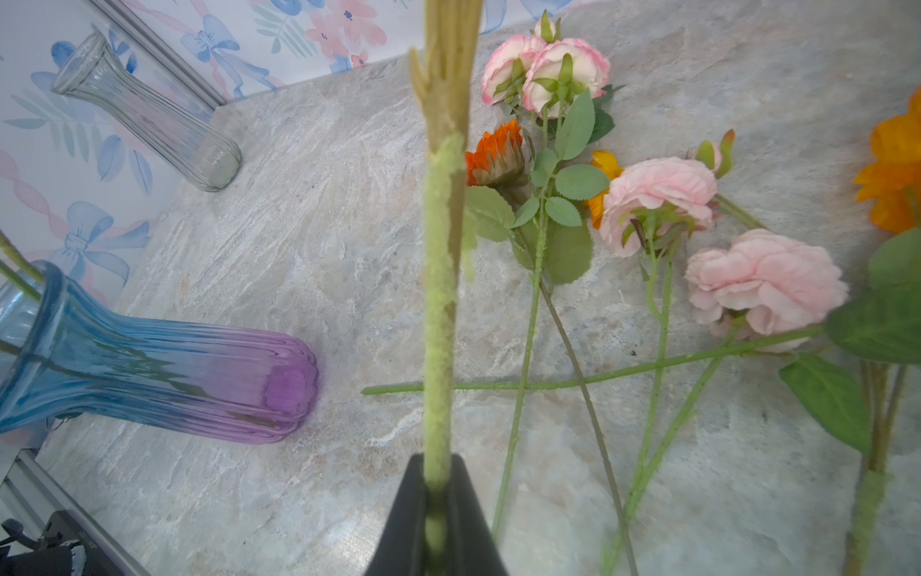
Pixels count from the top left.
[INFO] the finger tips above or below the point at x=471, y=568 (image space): Above.
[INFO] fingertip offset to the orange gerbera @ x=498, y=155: 2 inches to the right, then 2 inches up, then 10 inches forward.
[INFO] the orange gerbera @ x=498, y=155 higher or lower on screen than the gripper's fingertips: Higher.
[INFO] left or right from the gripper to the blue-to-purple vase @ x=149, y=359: Left.
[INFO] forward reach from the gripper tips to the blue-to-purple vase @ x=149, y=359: 5 inches.
